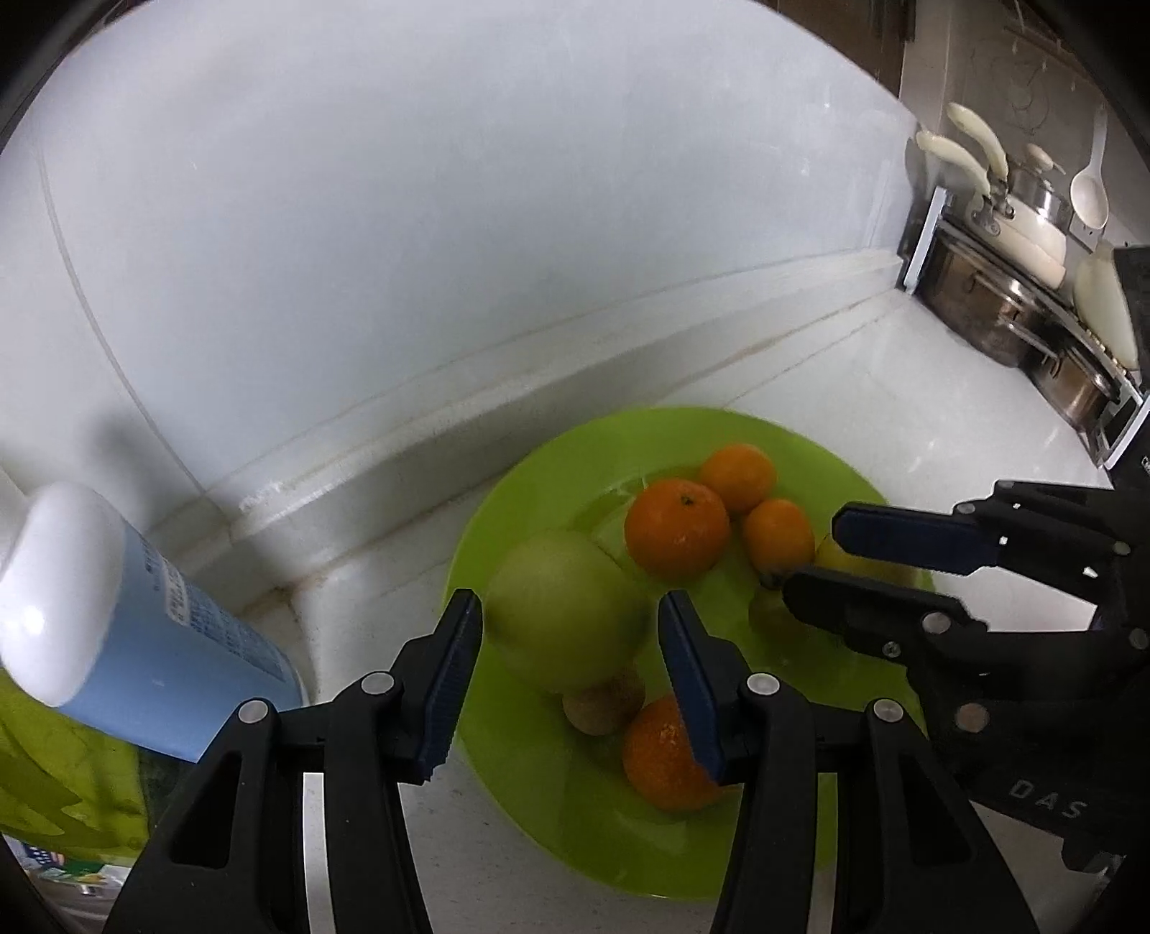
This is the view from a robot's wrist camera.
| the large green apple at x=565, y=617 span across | 1.6in. |
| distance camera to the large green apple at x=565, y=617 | 3.9in. |
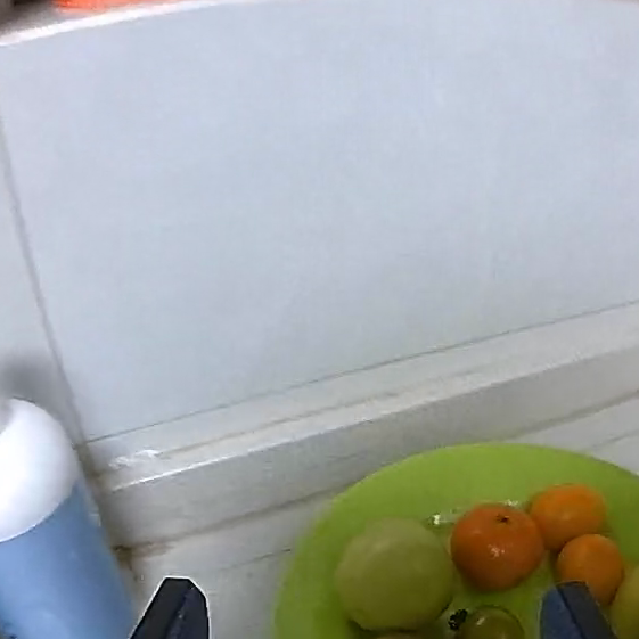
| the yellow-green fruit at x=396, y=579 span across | 2.0in. |
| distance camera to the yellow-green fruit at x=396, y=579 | 10.8in. |
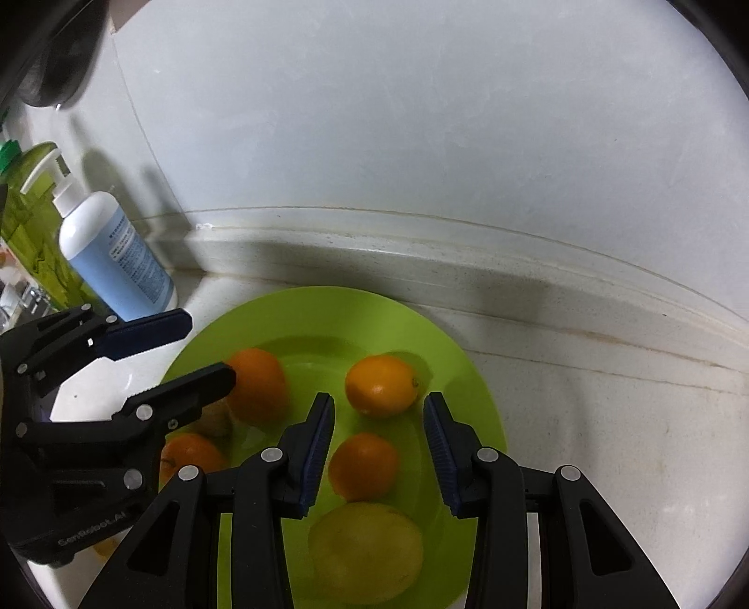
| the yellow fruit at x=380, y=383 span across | 1.4in. |
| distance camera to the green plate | 7.0in. |
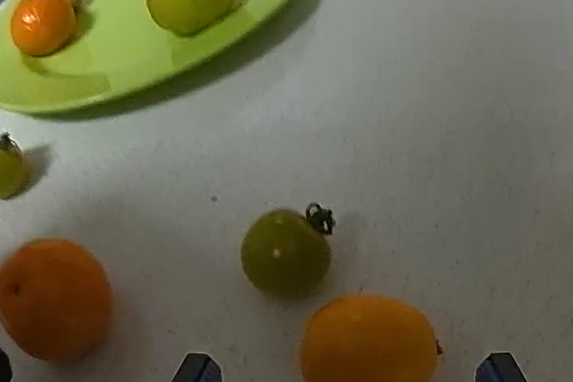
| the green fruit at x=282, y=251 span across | 1.1in. |
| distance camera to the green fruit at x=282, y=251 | 6.6in. |
